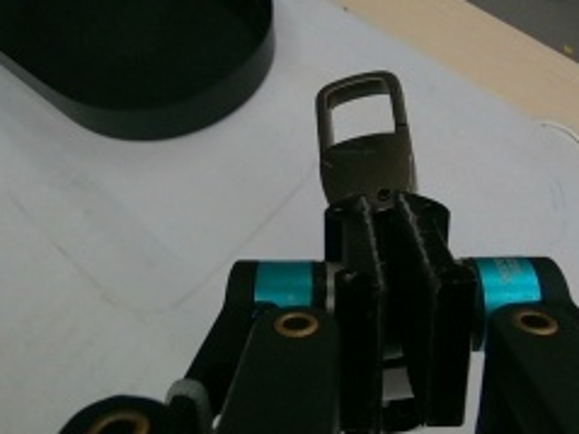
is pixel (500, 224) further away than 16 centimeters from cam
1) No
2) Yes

2

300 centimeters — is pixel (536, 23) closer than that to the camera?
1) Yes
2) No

1

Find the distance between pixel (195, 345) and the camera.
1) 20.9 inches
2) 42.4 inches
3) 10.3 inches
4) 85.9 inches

3

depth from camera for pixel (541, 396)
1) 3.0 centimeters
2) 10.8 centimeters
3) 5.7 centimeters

3

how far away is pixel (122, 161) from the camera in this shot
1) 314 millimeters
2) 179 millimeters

1

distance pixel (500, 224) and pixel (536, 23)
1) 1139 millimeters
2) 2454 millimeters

1

